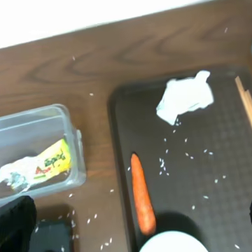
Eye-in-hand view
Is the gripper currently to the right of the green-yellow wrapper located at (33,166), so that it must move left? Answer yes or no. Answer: yes
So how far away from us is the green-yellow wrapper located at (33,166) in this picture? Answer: ~41.0 centimetres
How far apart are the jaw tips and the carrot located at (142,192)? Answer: ~30.3 centimetres
